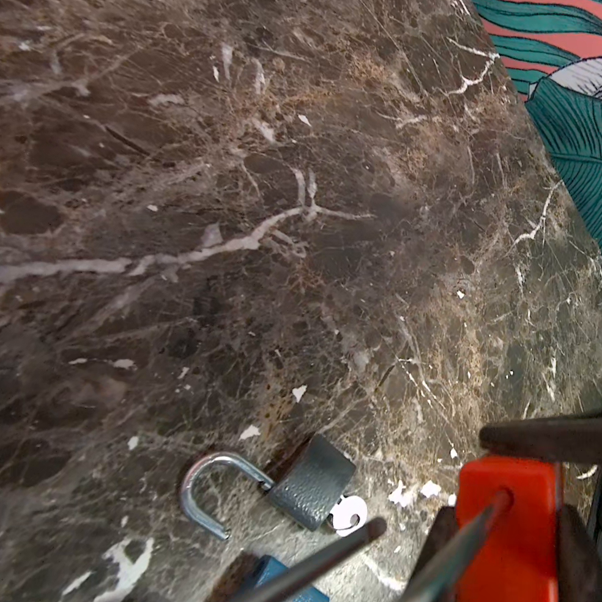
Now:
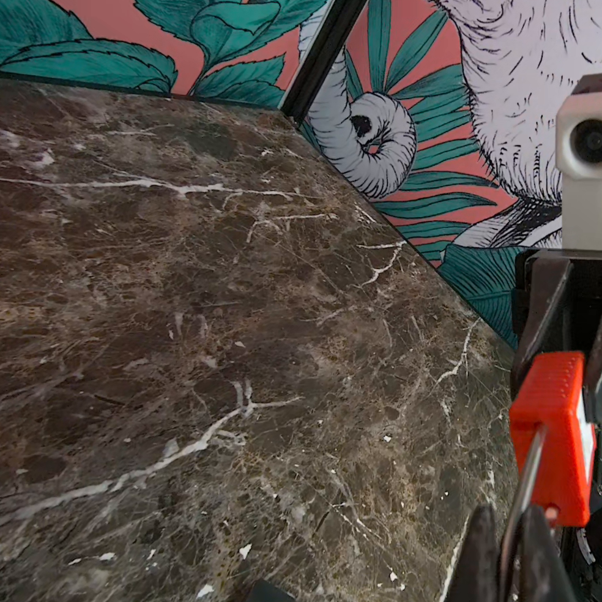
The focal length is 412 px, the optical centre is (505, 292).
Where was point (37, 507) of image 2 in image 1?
[20, 271]
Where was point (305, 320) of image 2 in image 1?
[383, 115]
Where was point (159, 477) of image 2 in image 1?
[196, 272]
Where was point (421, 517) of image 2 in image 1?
[485, 393]
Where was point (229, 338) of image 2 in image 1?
[292, 106]
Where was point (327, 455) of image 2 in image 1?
[397, 297]
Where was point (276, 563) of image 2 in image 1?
[333, 415]
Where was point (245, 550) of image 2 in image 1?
[299, 391]
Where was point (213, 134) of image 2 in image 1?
out of view
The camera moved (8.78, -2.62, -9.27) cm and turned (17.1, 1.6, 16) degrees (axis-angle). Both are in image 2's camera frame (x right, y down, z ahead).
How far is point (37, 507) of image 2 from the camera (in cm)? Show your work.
Match in image 1: (20, 271)
Lens distortion: small, but non-square pixels can throw off triangulation
Depth: about 22.4 cm
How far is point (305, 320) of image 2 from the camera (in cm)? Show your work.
Match in image 1: (383, 115)
Lens distortion: small, but non-square pixels can throw off triangulation
Depth: about 43.8 cm
